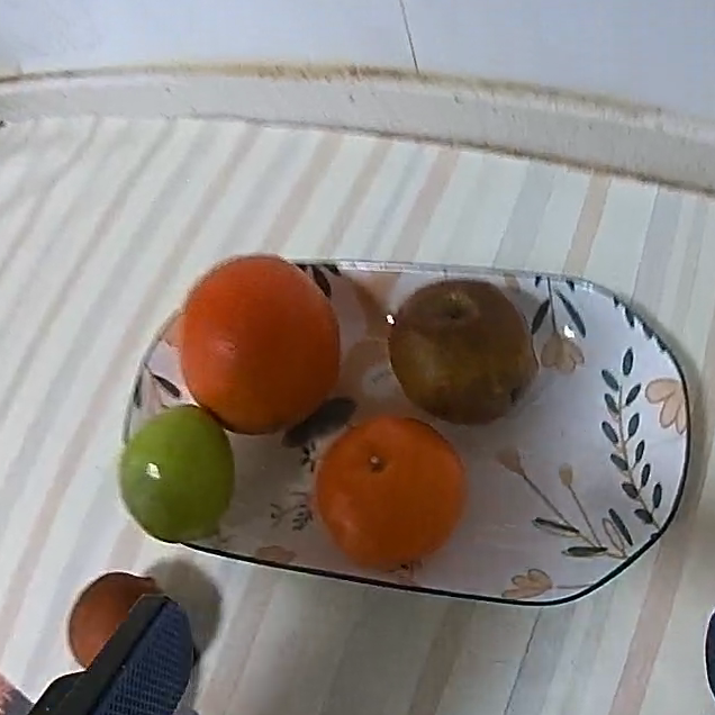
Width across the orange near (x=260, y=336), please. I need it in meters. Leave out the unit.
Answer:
0.074
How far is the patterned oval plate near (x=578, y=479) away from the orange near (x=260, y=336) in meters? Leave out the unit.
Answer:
0.158
